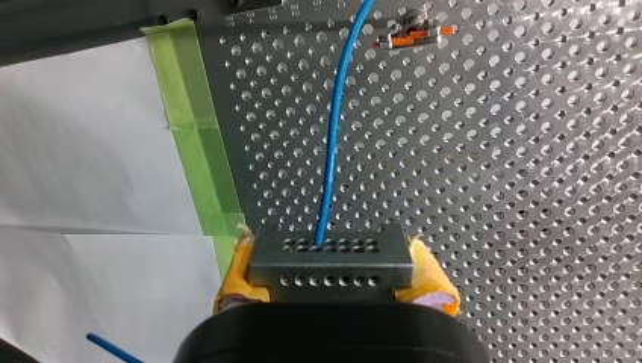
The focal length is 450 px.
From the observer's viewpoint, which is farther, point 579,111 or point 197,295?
point 197,295

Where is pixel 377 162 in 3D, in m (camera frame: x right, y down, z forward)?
(0.051, -0.030, 0.428)

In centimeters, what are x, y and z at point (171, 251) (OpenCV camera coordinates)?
(-17.2, 6.6, 52.0)

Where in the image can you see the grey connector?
[330, 265]

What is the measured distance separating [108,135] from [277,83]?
0.195 metres

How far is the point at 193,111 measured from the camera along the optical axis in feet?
1.458

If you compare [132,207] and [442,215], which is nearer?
[442,215]

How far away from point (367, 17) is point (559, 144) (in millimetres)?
196

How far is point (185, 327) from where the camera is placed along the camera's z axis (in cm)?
56.8

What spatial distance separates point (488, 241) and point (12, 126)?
0.513 meters

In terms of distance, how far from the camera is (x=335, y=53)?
15.64 inches

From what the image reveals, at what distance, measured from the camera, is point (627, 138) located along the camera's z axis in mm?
379

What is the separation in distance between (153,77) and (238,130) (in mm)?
95

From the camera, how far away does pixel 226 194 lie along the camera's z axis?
1.554 feet

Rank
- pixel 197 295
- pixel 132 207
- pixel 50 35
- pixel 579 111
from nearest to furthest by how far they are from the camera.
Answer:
1. pixel 579 111
2. pixel 50 35
3. pixel 132 207
4. pixel 197 295

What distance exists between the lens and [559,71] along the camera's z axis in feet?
1.212

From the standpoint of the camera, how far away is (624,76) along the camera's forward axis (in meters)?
0.361

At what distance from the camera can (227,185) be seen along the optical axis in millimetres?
469
